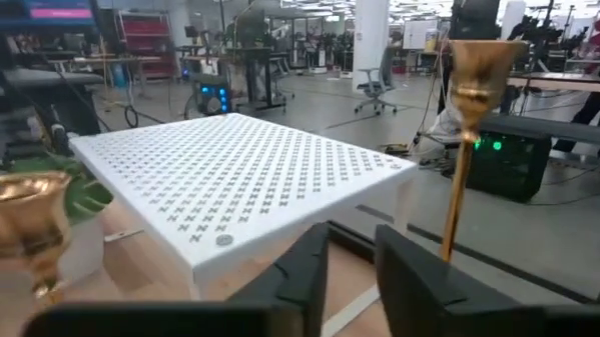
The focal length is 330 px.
Would the white perforated platform at (x=223, y=179) need a longer hook than the brass cup at (x=34, y=221) to pull it in to the camera?
Options: yes | no
-> yes
If something were placed exactly halfway between the white perforated platform at (x=223, y=179) and the brass cup at (x=34, y=221), would it appear to the right of the white perforated platform at (x=223, y=179)?
Options: yes | no
-> no
Suppose the brass cup at (x=34, y=221) is moved to where the white perforated platform at (x=223, y=179) now sits. Which way does it go in the image, right or left?
Options: right | left
-> right
Comparing closeness to the camera, which of these claims is accurate: the white perforated platform at (x=223, y=179) is nearer or the brass cup at (x=34, y=221) is nearer?
Options: the brass cup is nearer | the white perforated platform is nearer
-> the brass cup is nearer
